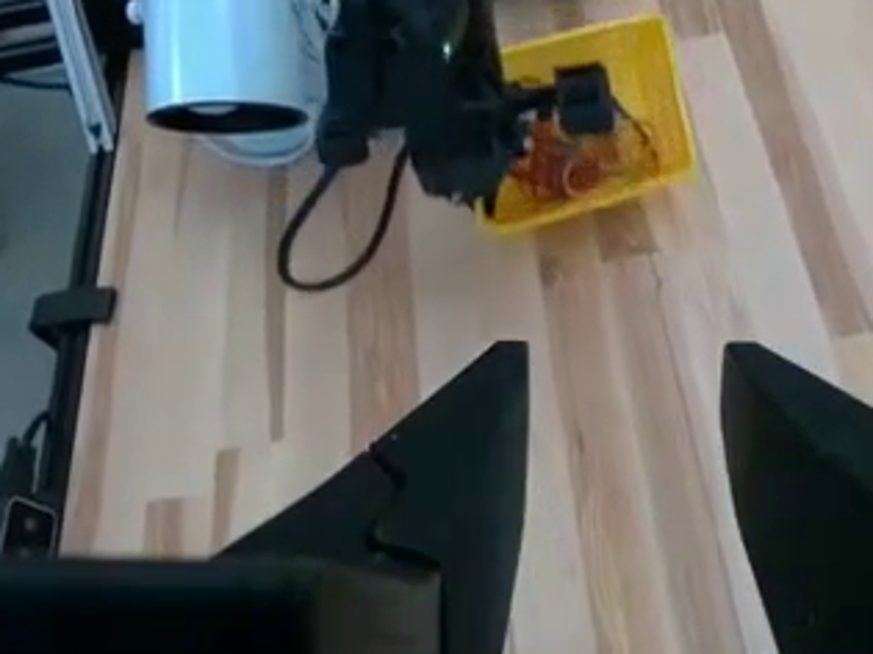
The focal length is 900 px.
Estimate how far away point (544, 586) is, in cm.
50.9
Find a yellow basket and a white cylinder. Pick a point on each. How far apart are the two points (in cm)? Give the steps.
Yellow basket: at (630, 48), depth ≈ 63.5 cm
White cylinder: at (217, 9), depth ≈ 59.2 cm
Gap across the image ≈ 27.6 cm
Depth gap = 63.5 − 59.2 = 4.3 cm
Straight-line distance = √(gap across the image² + depth gap²) = √(27.6² + 4.3²) = 27.9 cm
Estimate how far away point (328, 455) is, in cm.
56.4
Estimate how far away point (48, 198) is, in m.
1.796
